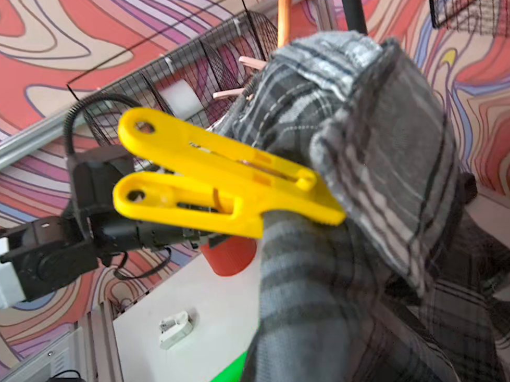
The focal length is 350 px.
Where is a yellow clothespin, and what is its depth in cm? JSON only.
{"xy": [234, 179], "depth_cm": 8.4}
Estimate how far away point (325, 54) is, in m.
0.109
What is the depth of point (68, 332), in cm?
74.8
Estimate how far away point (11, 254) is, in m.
0.358
